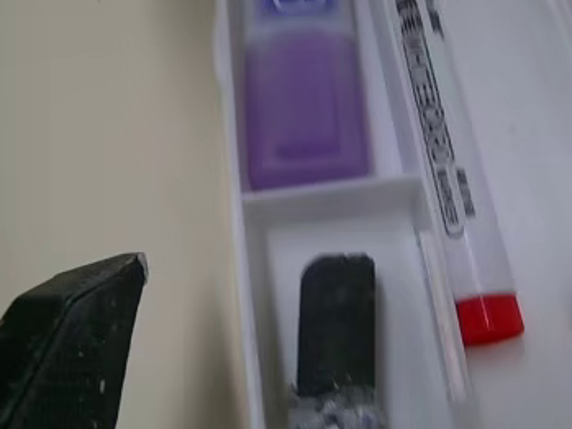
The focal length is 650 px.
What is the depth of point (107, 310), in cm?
8.5
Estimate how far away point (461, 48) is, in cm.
16.1
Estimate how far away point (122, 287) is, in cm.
9.1
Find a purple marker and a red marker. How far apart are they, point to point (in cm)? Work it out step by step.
Purple marker: pixel (305, 102), depth ≈ 14.5 cm
Red marker: pixel (469, 231), depth ≈ 13.9 cm
Offset across the image ≈ 4.5 cm
Depth offset = 14.5 − 13.9 = 0.6 cm
Distance = √(offset across the image² + depth offset²) = √(4.5² + 0.6²) = 4.5 cm
